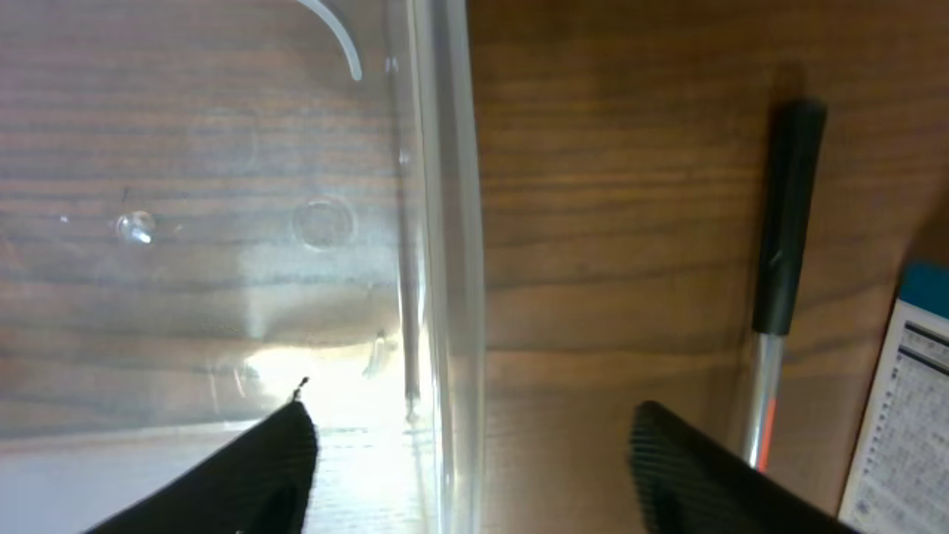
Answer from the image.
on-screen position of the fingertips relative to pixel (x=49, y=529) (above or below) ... above
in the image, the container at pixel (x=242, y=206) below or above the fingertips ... above
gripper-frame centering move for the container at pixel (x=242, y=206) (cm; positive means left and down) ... [+7.7, -2.2]
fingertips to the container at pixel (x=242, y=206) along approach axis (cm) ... 8.2
